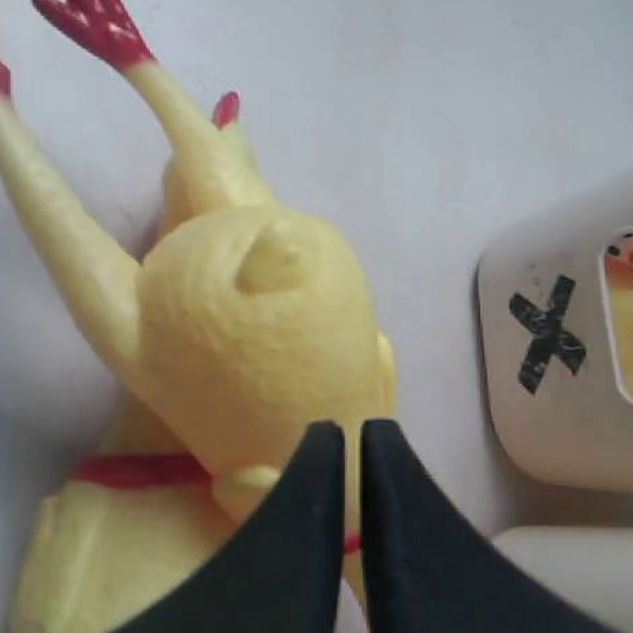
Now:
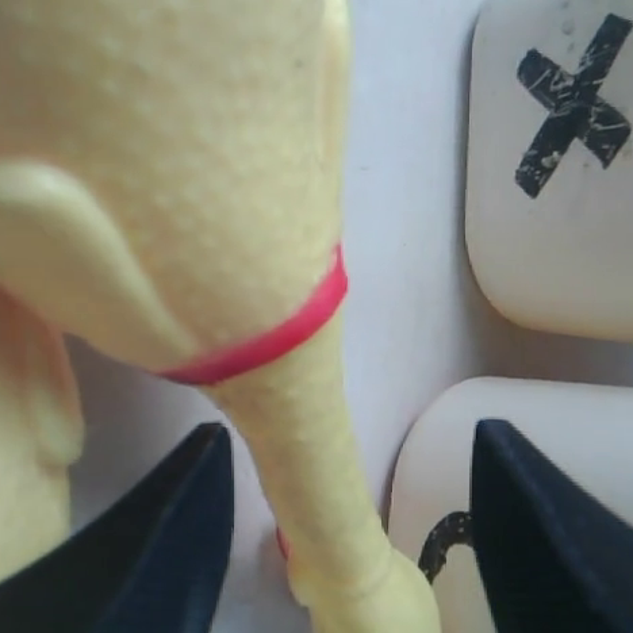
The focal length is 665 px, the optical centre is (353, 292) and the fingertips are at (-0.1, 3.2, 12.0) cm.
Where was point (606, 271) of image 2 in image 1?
[588, 445]
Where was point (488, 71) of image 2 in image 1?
[491, 305]
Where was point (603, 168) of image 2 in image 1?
[573, 375]
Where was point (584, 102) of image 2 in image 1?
[554, 330]
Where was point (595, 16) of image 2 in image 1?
[552, 276]
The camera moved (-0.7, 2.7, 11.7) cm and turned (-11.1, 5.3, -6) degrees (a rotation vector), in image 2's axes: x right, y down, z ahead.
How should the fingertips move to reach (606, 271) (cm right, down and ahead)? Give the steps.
Same point in image 1: (588, 445)
Lens distortion: small
Corrected for the turn = (588, 445) rotated by (11.1, -5.3, 6) degrees = (506, 331)
Disparity in x = 506 - 606 = -100 px
Pixels from centre = 506 - 353 = 153 px
Depth = (focal length × move right - pixels from centre × move ahead) / disparity = (665 × (-0.7) - 153 × 11.7) / (-100) = (-465.5 - 1790.1) / (-100) = -2255.6 / (-100) = 22.6 cm
Right of the camera = (x - centre x) × depth / focal length = (606 - 353) × 22.6 / 665 = 8.6 cm
Down from the camera = (y - centre y) × depth / focal length = (271 - 292) × 22.6 / 665 = -0.7 cm
Offset = (right, down, depth) - fingertips = (8.6, -0.7, 22.6) - (-0.1, 3.2, 12.0) = (8.7, -3.9, 10.6) cm
Would the fingertips close on that exact spot? no
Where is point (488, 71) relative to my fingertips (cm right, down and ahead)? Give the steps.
Same point in image 1: (491, 305)
Lens distortion: small
Corrected for the turn = (491, 305) rotated by (11.1, -5.3, 6) degrees = (434, 187)
Disparity in y = 187 - 71 = 116 px
Pixels from centre = 187 - 292 = -105 px
Depth = (focal length × move down - pixels from centre × move ahead) / disparity = (665 × 2.7 - (-105) × 11.7) / 116 = (1795.5 - (-1228.5)) / 116 = 3024 / 116 = 26.1 cm
Right of the camera = (x - centre x) × depth / focal length = (488 - 353) × 26.1 / 665 = 5.3 cm
Down from the camera = (y - centre y) × depth / focal length = (71 - 292) × 26.1 / 665 = -8.7 cm
Offset = (right, down, depth) - fingertips = (5.3, -8.7, 26.1) - (-0.1, 3.2, 12.0) = (5.4, -11.9, 14.1) cm
Would the fingertips close on that exact spot? no
